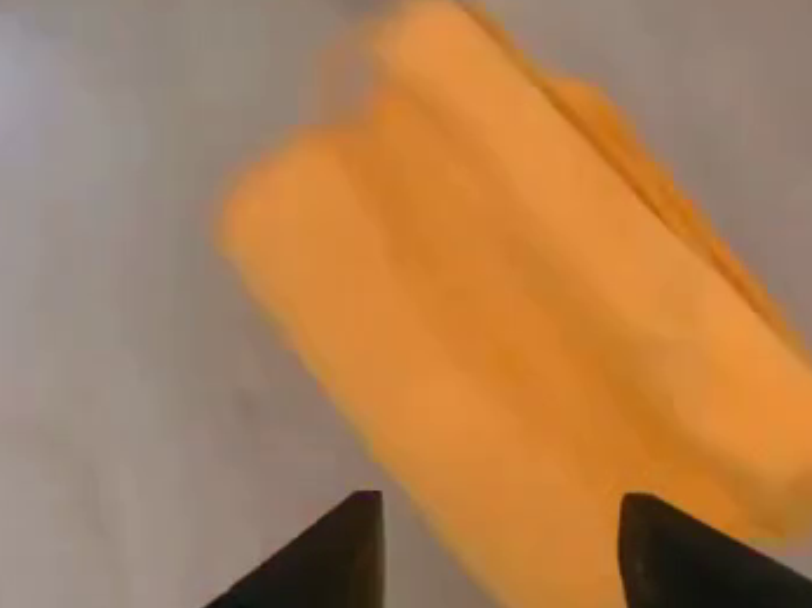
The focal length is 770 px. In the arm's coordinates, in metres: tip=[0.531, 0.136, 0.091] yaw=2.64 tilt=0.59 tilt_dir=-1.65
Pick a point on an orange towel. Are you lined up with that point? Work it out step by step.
Orange towel: at (550, 348)
Where the gripper would land: (574, 528)
Offset right in the picture ~ -0.005 m
Offset up in the picture ~ 0.042 m
Picture right, in the arm's axes = (cos(yaw), sin(yaw)) = (cos(2.64), sin(2.64)) = (-0.877, 0.481)
Picture up, in the arm's axes = (-sin(yaw), cos(yaw)) = (-0.481, -0.877)
Move = offset right * picture right + offset up * picture up = -0.005 * (-0.877, 0.481) + 0.042 * (-0.481, -0.877) = (-0.016, -0.039) m
Goal = tip + move = (0.531, 0.136) + (-0.016, -0.039) = (0.515, 0.097) m
Distance to move = sqrt((-0.016)**2 + (-0.039)**2) = 0.042 m
Lined up (within 0.02 m)? 0.042 >= 0.02, so no
